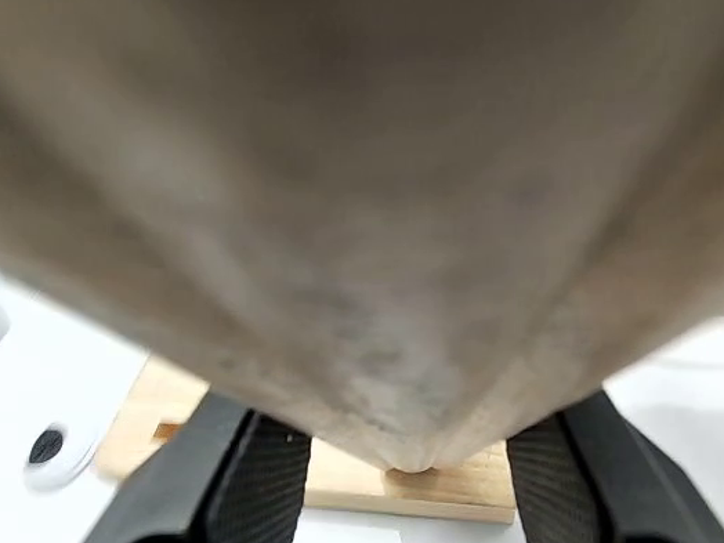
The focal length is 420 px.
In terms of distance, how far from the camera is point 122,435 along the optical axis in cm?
20.6

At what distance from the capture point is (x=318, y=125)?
0.119ft

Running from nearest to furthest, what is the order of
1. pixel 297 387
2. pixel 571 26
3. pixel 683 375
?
pixel 571 26 → pixel 297 387 → pixel 683 375

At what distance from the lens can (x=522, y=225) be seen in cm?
3.9

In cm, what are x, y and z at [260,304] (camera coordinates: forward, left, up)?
(4.9, 1.2, -0.4)

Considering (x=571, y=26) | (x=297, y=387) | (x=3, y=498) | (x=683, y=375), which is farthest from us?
(x=3, y=498)

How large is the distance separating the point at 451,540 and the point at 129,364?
0.24 meters

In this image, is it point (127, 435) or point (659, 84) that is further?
point (127, 435)

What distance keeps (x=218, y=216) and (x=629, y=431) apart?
0.206 ft

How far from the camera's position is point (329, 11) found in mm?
31

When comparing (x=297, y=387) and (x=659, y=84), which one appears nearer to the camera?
(x=659, y=84)

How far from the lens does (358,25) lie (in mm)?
31

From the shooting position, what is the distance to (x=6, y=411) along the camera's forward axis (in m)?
0.29

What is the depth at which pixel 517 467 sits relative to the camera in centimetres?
7.4

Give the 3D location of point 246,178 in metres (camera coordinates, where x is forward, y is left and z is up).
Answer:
(0.040, 0.010, 0.008)

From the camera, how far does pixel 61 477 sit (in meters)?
0.25

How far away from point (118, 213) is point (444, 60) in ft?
0.11

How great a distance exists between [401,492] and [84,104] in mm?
190

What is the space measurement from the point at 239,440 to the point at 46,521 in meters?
0.26

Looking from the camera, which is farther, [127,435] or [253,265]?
[127,435]

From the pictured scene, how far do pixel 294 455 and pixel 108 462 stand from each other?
17.1 cm

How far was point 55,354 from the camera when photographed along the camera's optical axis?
0.32 meters

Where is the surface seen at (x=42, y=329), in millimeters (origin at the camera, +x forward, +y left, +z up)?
(341, 242, -46)
